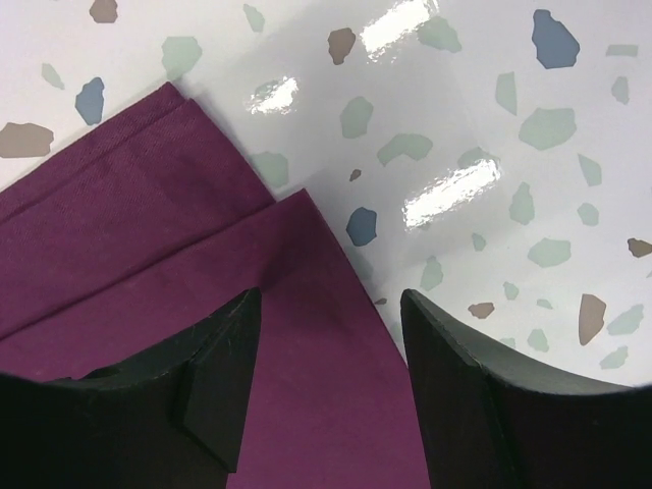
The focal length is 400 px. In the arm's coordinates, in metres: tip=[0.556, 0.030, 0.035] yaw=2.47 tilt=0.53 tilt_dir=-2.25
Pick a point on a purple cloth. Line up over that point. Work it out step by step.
Purple cloth: at (331, 418)
Spot straight below the gripper: (330, 283)
Error right in the image: about 0.001 m
Error up in the image: about -0.075 m
Image right, in the arm's axes = (cos(yaw), sin(yaw)) = (cos(2.47), sin(2.47)) = (-0.783, 0.622)
Image up, in the arm's axes = (-sin(yaw), cos(yaw)) = (-0.622, -0.783)
Move = error right * image right + error up * image up = 0.001 * (-0.783, 0.622) + (-0.075) * (-0.622, -0.783) = (0.046, 0.059) m
New position = tip + move = (0.556, 0.030) + (0.046, 0.059) = (0.602, 0.089) m
Length of the move = sqrt(0.046^2 + 0.059^2) = 0.075 m
Lined up already (within 0.02 m)? 0.075 >= 0.02, so no
